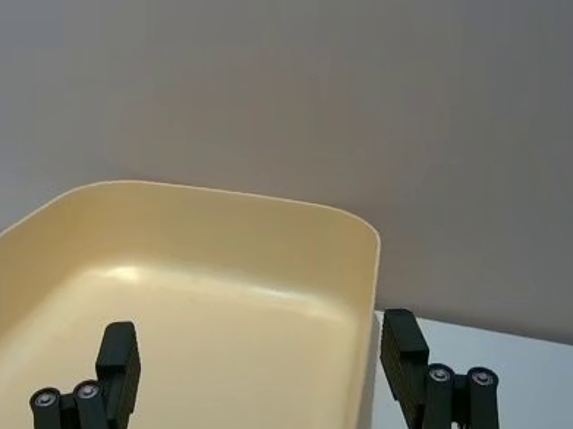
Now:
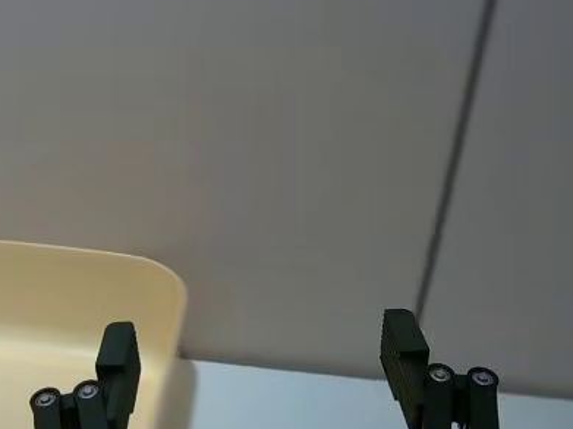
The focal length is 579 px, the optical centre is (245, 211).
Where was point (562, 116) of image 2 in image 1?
out of view
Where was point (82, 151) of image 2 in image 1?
[298, 107]
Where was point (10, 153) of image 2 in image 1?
[232, 107]
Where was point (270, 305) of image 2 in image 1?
[462, 265]
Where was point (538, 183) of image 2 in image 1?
out of view
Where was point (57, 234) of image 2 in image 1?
[264, 185]
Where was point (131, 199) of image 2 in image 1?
[337, 154]
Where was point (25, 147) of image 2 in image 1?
[246, 102]
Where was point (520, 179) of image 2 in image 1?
out of view
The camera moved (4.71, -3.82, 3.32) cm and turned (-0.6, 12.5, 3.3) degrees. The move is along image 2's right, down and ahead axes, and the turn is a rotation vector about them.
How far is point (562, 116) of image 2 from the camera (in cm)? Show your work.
Same point in image 1: out of view, so can't triangulate
Depth: about 31.6 cm
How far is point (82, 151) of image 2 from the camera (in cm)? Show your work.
Same point in image 1: (298, 107)
Lens distortion: small
With the camera's turn undone = (298, 107) rotated by (0.6, -12.5, -3.3) degrees = (165, 101)
Disparity in x = 165 - 82 = 83 px
Pixels from centre = 165 - 245 = -80 px
Depth = (focal length * move right - pixels from centre * move ahead) / disparity = (579 * 4.71 - (-80) * 3.32) / 83 = (2727.09 - (-265.6)) / 83 = 2992.69 / 83 = 36.1 cm
